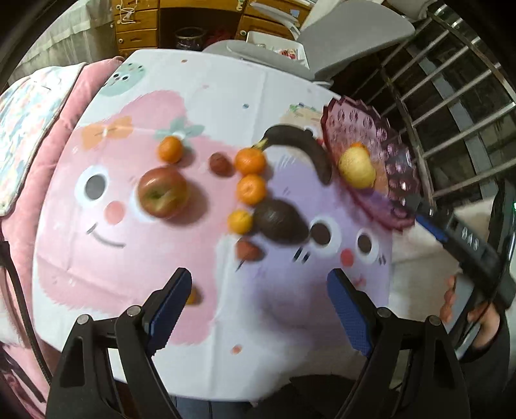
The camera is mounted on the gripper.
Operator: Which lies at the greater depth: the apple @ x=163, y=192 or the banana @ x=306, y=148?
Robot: The banana.
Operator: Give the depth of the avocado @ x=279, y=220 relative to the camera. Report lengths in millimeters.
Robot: ~238 mm.
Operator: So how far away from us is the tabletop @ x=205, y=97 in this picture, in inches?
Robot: ~12.0 in.
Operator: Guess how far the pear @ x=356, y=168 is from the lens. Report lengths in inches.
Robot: ~11.3 in.
